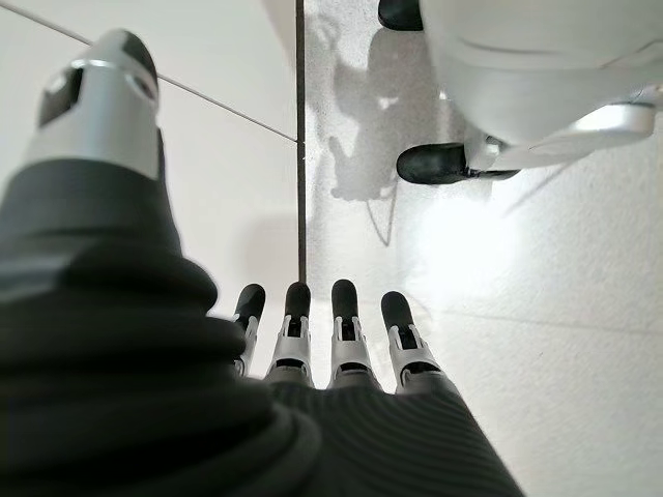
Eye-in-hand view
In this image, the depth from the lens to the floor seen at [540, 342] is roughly 54.4 cm.
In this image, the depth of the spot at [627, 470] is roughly 51.9 cm.
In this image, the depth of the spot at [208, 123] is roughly 34.0 cm.
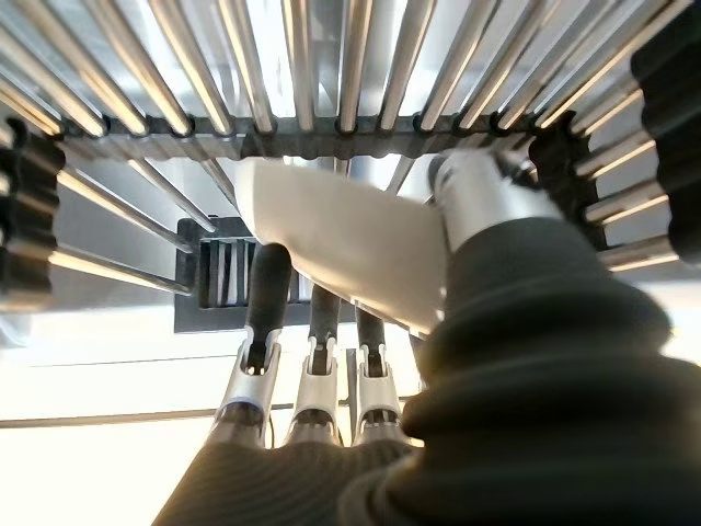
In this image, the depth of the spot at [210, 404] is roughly 38.3 cm.
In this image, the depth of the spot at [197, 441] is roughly 38.2 cm.
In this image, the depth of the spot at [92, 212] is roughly 25.3 cm.
